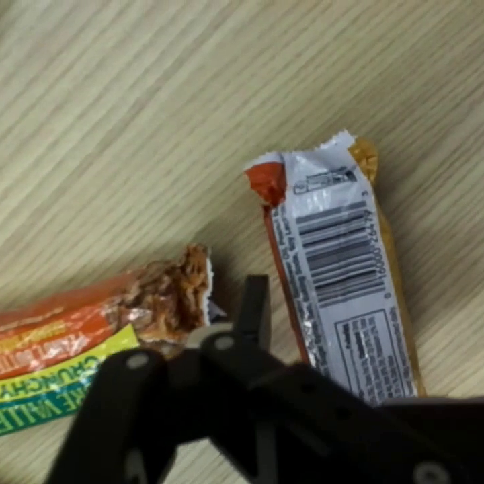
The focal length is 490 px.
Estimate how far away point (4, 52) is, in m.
0.17
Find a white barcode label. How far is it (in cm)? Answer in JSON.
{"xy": [324, 219], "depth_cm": 16.1}
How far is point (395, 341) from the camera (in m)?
0.17
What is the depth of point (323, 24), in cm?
17.4
